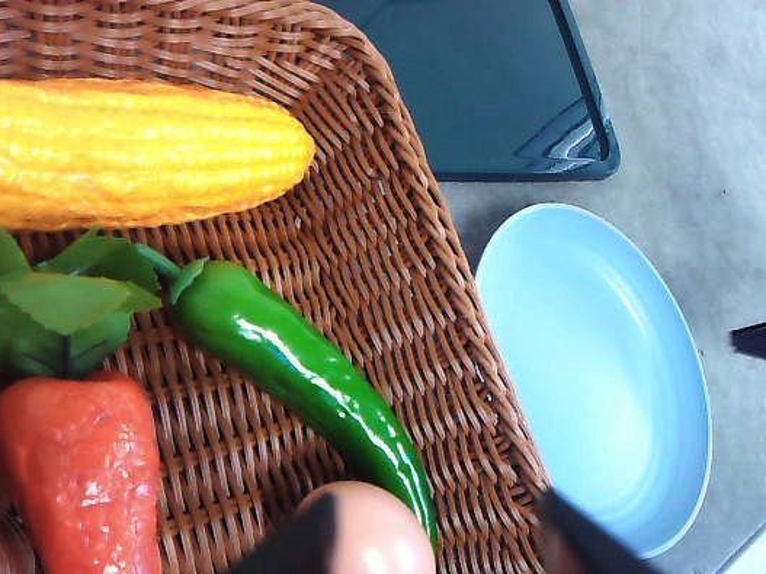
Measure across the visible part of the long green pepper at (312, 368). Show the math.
Physical size ≈ 2.7 cm
Edges: (284, 401), (333, 344)
Apparent size = √((333 − 284)² + (401 − 344)²) = 75 px
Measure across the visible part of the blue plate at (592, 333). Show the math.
Physical size ≈ 20.6 cm
Edges: (542, 205), (673, 544)
Apparent size = √((673 − 542)² + (544 − 205)²) = 363 px
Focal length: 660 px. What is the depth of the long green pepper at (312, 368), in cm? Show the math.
Distance from the camera = focal length × physical size / apparent size = 660 × 2.7 / 75 = 23.8 cm
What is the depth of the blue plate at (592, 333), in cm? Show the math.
Distance from the camera = focal length × physical size / apparent size = 660 × 20.6 / 363 = 37.5 cm
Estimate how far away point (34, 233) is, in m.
0.207
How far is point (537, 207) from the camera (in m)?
0.380
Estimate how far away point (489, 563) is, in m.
0.270
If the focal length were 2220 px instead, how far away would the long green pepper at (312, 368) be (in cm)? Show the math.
Distance from the camera = focal length × physical size / apparent size = 2220 × 2.7 / 75 = 79.9 cm
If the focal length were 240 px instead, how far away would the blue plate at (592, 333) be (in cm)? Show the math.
Distance from the camera = focal length × physical size / apparent size = 240 × 20.6 / 363 = 13.6 cm
